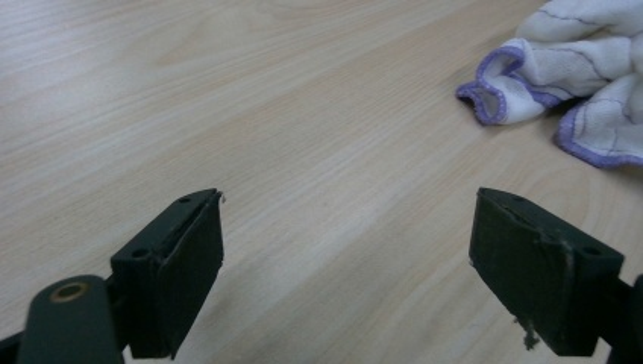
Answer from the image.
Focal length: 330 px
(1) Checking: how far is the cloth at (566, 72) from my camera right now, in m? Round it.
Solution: Depth: 0.17 metres.
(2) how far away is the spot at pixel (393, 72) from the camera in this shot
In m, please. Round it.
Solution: Roughly 0.18 metres from the viewpoint.
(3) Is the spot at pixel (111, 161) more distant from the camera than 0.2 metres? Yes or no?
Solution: no
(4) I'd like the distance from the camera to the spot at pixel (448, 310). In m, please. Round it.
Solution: 0.12 metres, roughly.
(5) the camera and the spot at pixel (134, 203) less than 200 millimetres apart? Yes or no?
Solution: yes
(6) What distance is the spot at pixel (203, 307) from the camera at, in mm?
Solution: Around 108 millimetres.
